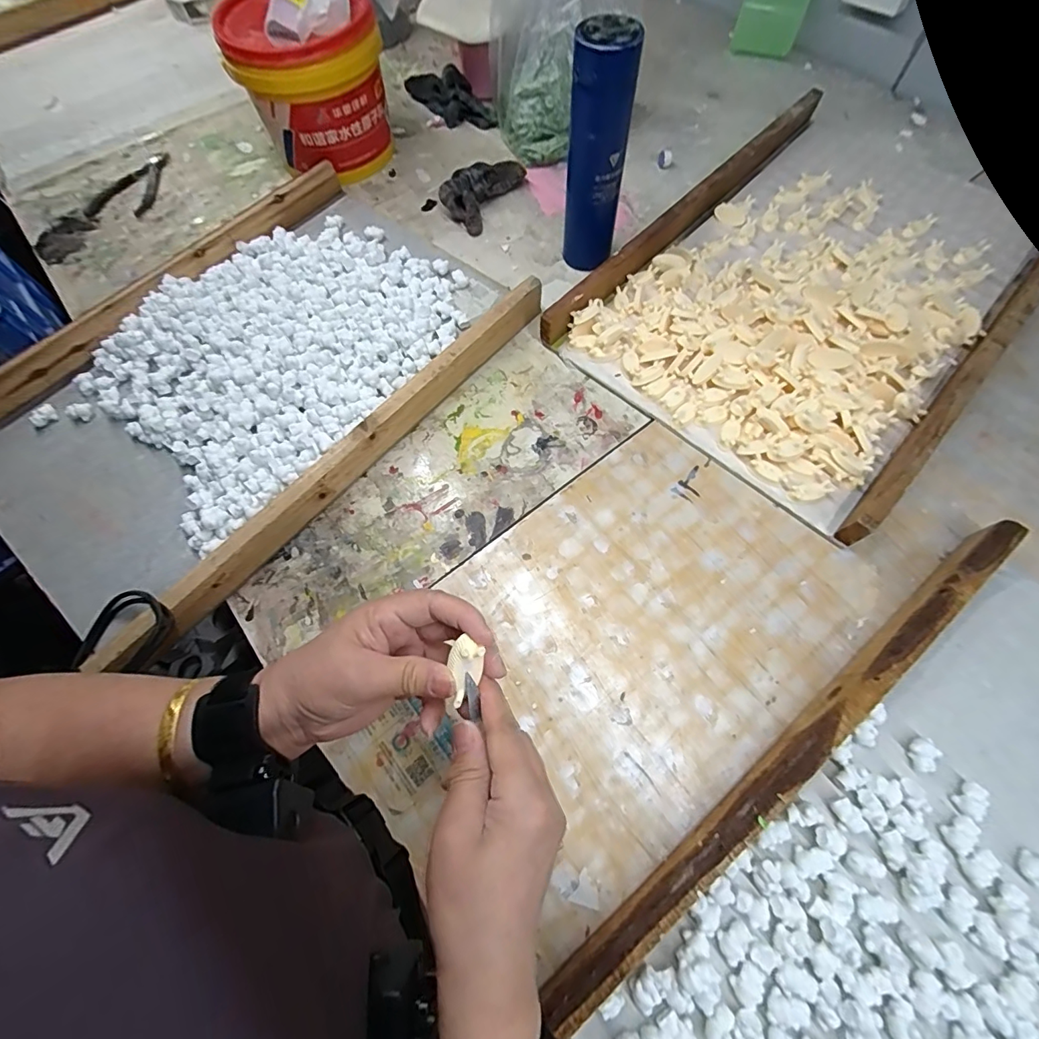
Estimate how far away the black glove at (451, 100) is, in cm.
76.6
